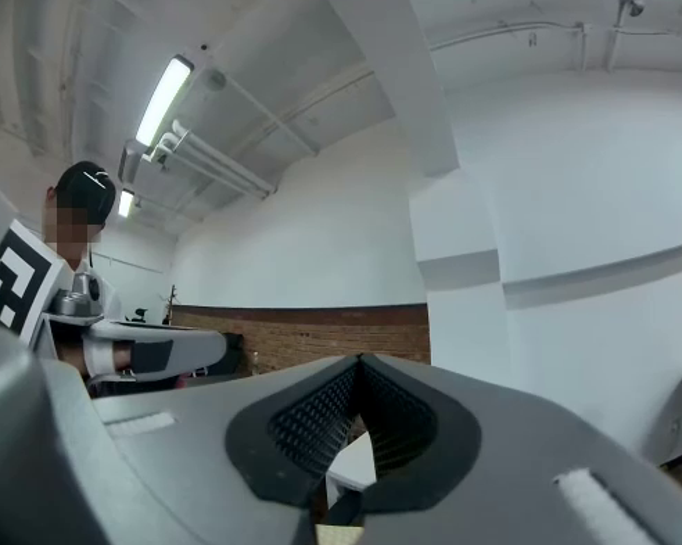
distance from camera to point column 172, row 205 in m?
That's 3.31m.
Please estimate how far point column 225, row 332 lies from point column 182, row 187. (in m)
I'd say 2.37m.
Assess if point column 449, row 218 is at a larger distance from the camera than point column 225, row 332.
no
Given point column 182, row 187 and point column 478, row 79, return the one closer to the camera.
Point column 478, row 79.
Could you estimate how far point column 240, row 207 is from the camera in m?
About 2.77m from the camera.
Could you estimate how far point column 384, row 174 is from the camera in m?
About 1.54m.
